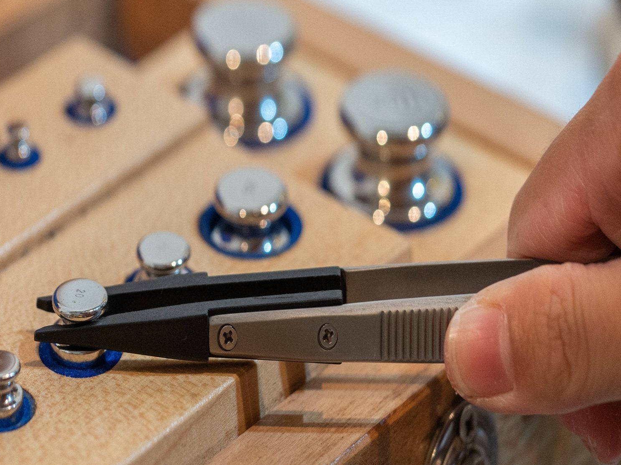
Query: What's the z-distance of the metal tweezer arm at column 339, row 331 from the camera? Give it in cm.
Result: 45.2 cm
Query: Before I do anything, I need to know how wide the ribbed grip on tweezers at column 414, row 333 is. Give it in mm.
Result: 12 mm
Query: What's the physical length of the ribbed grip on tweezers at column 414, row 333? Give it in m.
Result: 0.018 m
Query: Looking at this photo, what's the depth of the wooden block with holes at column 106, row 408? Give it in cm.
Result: 44.6 cm
